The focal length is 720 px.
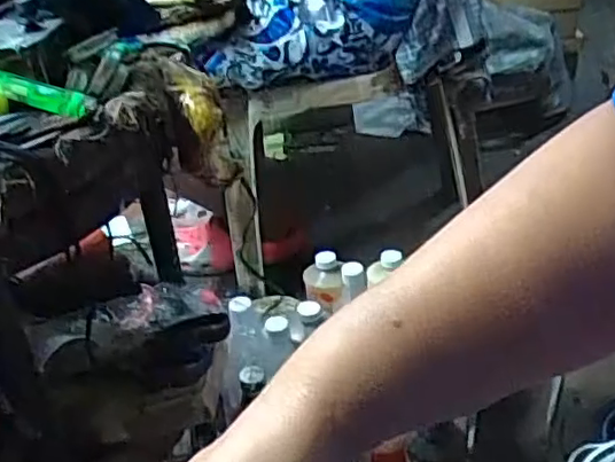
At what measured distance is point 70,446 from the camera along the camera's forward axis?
55.3cm

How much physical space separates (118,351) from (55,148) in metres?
0.237

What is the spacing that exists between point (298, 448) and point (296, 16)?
2.487ft

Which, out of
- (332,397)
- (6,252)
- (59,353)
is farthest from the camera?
(59,353)

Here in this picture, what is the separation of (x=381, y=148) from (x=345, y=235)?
1.040ft

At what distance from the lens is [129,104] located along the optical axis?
0.529 m

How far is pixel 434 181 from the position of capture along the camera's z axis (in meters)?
1.458

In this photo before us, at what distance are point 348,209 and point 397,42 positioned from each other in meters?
0.547

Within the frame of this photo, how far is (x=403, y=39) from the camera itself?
97.8 cm

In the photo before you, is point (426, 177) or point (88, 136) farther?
point (426, 177)

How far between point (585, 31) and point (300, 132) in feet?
2.677

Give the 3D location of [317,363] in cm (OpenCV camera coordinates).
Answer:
(0.4, 5.1, 27.3)

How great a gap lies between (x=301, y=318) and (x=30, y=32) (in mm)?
511

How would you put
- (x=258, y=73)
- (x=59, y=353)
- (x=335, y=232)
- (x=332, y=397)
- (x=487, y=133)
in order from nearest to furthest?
1. (x=332, y=397)
2. (x=59, y=353)
3. (x=258, y=73)
4. (x=335, y=232)
5. (x=487, y=133)

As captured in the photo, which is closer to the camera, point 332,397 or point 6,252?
point 332,397

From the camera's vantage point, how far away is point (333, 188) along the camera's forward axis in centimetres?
152.8

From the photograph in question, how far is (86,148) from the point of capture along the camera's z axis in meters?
0.475

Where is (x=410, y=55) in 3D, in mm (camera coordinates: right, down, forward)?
(142, -244, 993)

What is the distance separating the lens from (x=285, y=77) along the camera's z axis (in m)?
0.981

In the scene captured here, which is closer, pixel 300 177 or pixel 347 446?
pixel 347 446

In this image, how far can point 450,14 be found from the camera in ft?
3.224

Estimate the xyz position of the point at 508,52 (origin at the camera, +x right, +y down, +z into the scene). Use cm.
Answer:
(45.2, -40.2, 160.7)

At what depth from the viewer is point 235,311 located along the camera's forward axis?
34.95 inches
